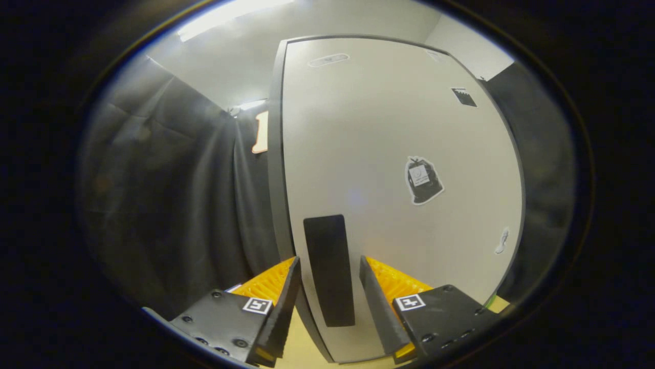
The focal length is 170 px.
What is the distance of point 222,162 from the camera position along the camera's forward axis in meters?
0.720

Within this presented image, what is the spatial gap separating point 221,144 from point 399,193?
901mm

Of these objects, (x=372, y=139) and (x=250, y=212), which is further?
(x=250, y=212)

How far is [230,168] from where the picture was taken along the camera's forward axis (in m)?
0.771

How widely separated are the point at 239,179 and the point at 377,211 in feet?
2.718

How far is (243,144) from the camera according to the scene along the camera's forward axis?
2.605ft

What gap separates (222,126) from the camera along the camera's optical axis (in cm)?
71.4

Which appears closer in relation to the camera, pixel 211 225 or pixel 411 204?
pixel 411 204

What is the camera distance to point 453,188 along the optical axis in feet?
0.487

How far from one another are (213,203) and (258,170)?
293 millimetres

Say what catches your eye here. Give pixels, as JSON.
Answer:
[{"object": "white cabinet door", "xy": [389, 154]}, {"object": "black cloth wall", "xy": [174, 195]}, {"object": "pale floor", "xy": [302, 348]}]

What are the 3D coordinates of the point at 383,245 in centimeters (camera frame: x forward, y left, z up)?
(14.9, -4.9, -6.0)

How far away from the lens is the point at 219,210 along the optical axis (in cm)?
66.8

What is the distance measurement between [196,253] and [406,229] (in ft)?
2.493

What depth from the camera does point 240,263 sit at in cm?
69.9

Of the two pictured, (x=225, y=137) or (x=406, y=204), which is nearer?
(x=406, y=204)

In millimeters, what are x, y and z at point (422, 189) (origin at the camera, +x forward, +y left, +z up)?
(151, -91, 2)

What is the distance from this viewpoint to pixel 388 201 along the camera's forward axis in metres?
0.154
